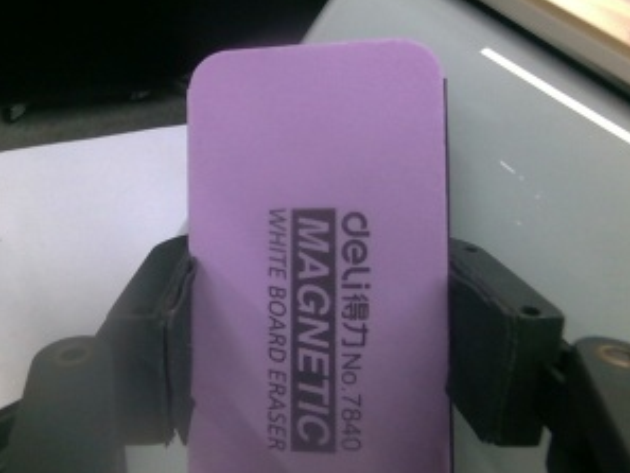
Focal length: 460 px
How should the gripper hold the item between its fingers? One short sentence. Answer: Grip it firmly by its two long sides without squeezing too hard.
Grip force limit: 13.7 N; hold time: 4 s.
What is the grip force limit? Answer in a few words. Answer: 13.7 N
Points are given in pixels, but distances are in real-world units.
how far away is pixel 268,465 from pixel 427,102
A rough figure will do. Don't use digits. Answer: Seven centimetres.
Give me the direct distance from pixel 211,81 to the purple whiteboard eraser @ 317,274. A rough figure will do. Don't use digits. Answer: Four centimetres.
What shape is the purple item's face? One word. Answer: Rectangular
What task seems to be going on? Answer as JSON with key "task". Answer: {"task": "gripping a whiteboard eraser"}
